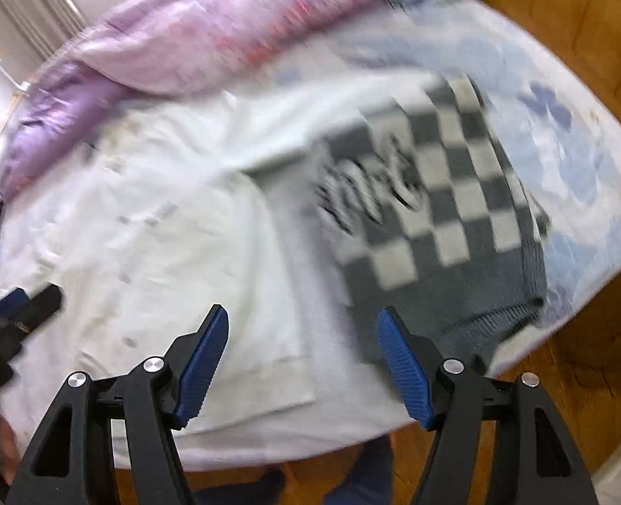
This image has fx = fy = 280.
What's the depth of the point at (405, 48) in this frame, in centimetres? I'd estimate 52.5 centimetres.
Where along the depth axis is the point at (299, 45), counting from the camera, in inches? Its depth is about 22.9 inches.
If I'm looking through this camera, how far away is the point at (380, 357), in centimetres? Looks like 30.3 centimetres.
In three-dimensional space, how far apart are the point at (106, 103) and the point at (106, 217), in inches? Approximately 16.6 inches.
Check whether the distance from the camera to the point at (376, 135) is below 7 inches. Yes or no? No
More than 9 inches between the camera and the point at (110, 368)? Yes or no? Yes
